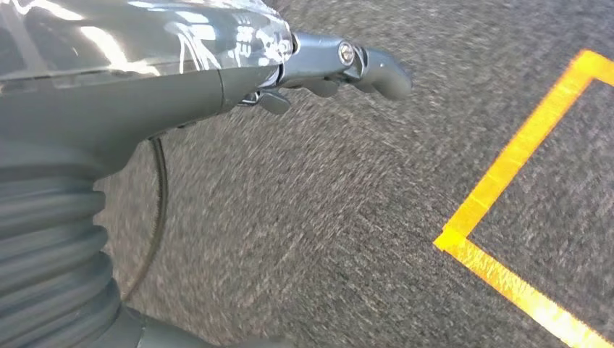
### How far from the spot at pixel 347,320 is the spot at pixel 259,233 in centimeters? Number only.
26.2

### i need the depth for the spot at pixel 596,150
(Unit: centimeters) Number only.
63.2

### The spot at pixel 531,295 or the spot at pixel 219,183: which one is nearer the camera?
spot at pixel 531,295

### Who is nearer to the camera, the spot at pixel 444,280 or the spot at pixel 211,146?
spot at pixel 444,280

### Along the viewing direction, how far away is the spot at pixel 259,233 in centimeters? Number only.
70.8

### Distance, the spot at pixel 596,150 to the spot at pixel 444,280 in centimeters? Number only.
41.0

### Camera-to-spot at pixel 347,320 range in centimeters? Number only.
63.7

